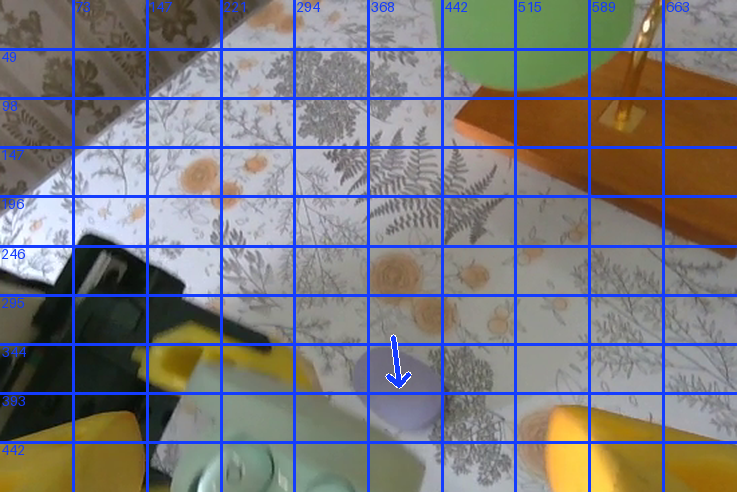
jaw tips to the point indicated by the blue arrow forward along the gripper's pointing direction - 7.1 in
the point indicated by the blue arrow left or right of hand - right
